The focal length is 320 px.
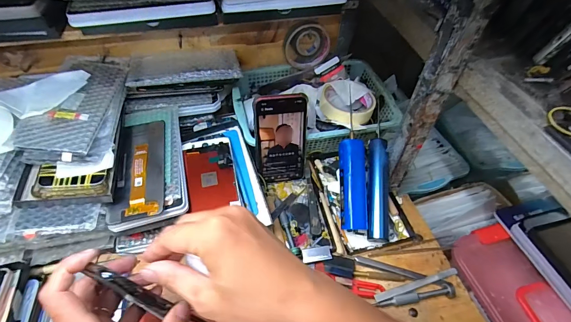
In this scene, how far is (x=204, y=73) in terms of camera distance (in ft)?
1.58

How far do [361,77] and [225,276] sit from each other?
497mm

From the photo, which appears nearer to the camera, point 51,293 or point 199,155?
point 51,293

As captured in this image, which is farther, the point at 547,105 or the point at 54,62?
the point at 54,62

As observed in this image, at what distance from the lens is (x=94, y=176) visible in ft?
1.28

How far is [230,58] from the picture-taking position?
52.5cm

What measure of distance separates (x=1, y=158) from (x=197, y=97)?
258 mm

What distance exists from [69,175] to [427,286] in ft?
1.55

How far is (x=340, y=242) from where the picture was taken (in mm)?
445

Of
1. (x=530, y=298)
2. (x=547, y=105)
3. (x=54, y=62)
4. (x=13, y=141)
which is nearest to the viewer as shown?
(x=547, y=105)

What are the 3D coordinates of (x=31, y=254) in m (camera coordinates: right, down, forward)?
(-0.326, 0.121, 0.407)

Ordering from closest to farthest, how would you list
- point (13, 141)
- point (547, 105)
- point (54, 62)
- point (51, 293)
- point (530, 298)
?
point (51, 293) < point (547, 105) < point (13, 141) < point (530, 298) < point (54, 62)

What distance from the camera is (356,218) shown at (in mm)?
448

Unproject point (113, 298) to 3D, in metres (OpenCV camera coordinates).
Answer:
(-0.171, 0.137, 0.315)

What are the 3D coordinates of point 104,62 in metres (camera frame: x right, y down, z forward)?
(-0.276, -0.150, 0.483)

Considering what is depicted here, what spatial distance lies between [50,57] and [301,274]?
50.6 cm

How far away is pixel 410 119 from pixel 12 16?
1.627 ft

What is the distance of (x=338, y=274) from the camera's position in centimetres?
41.7

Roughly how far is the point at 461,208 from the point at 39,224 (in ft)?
2.12

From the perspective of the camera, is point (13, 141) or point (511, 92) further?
point (13, 141)

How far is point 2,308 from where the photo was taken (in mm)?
354

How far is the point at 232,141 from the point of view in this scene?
1.628 ft

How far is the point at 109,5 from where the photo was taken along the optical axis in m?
0.39
